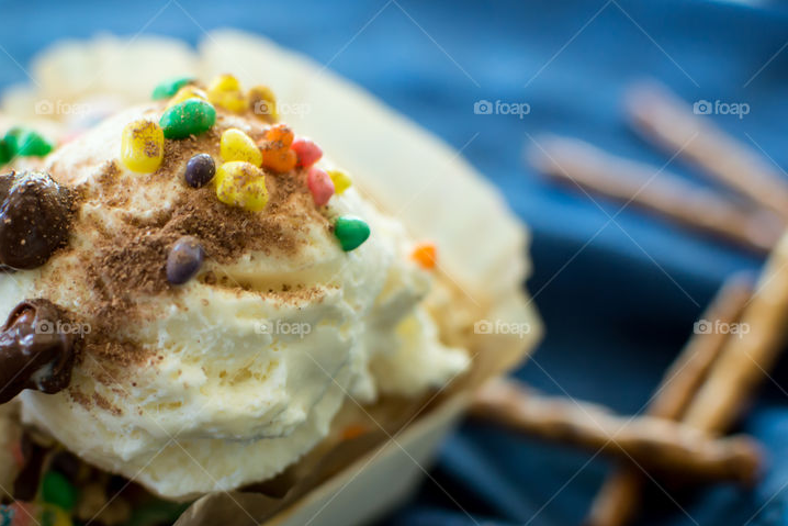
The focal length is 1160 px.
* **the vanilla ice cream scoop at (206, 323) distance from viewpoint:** 13.5 centimetres
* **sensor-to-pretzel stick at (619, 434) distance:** 20.4 centimetres
